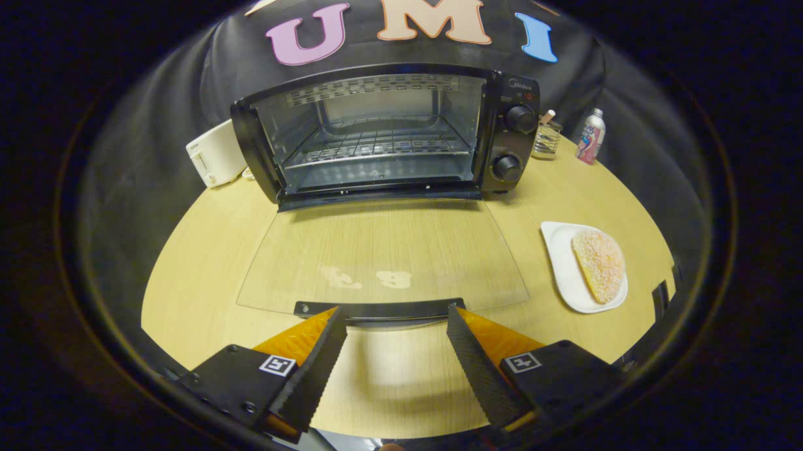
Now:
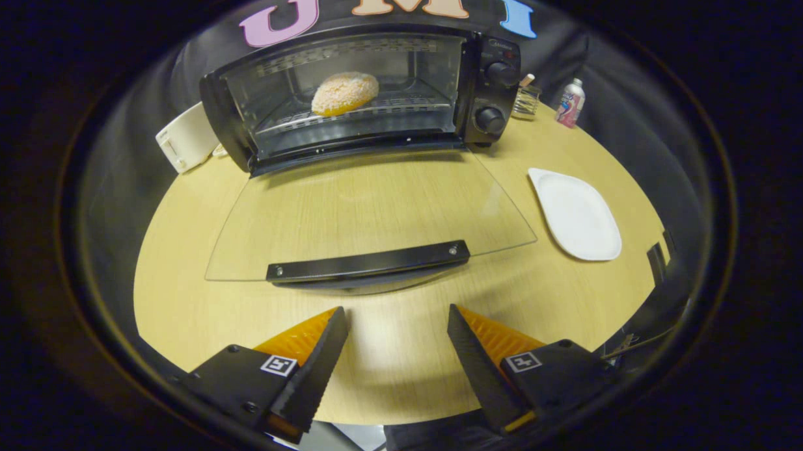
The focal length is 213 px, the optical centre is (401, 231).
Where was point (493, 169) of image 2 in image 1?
[505, 222]
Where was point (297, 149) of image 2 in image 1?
[323, 188]
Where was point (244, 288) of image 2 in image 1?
[270, 315]
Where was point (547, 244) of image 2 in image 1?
[550, 295]
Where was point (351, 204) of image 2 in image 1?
[370, 249]
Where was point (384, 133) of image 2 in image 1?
[405, 179]
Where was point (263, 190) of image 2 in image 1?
[289, 225]
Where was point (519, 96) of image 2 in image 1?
[540, 131]
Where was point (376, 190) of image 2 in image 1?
[394, 237]
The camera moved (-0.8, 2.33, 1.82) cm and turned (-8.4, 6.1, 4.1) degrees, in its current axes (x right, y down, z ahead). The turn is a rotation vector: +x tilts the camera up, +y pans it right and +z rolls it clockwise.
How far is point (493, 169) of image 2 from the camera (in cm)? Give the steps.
In image 1: (505, 222)
Lens distortion: too large to triangulate
Estimated depth ~ 23.8 cm
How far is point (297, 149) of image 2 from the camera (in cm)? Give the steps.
In image 1: (323, 188)
Lens distortion: too large to triangulate
Estimated depth ~ 20.5 cm
